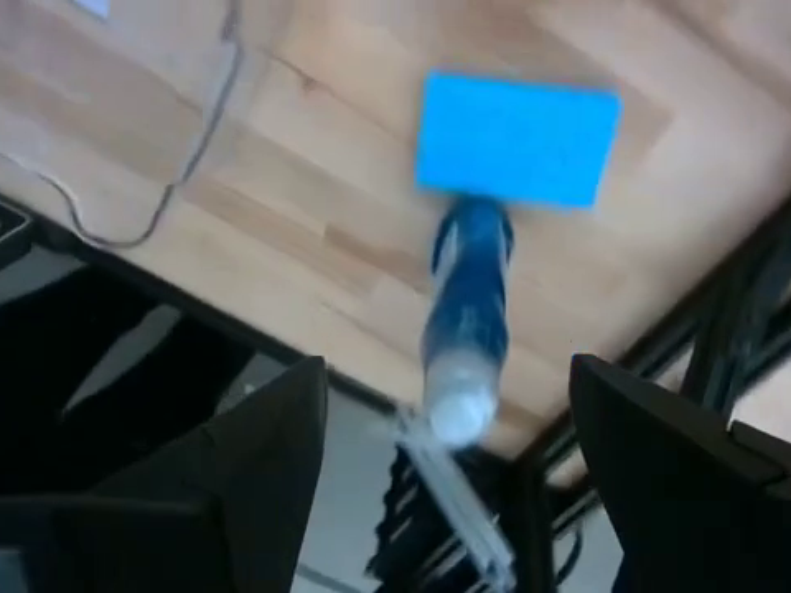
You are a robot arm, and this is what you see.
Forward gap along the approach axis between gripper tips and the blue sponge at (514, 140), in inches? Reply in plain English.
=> Only counting the approach direction, the blue sponge at (514, 140) is forward of the fingertip plane by 8.4 inches.
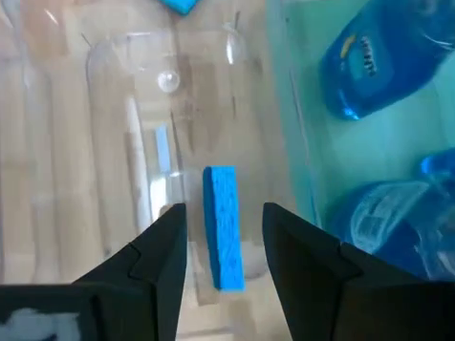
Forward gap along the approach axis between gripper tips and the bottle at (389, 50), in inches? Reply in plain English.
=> Only counting the approach direction, the bottle at (389, 50) is forward of the fingertip plane by 3.7 inches.
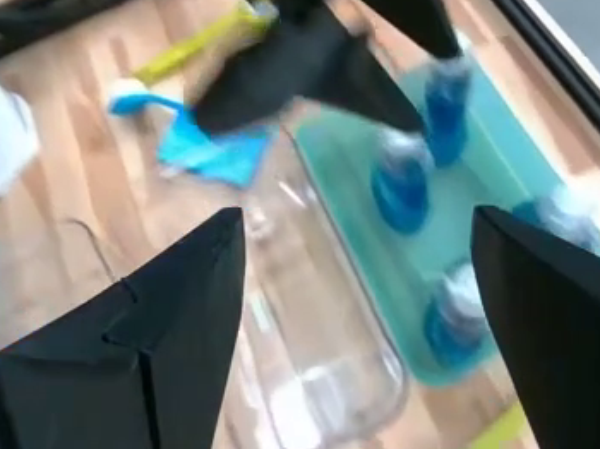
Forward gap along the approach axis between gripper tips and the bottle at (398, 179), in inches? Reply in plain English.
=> Only counting the approach direction, the bottle at (398, 179) is forward of the fingertip plane by 11.8 inches.
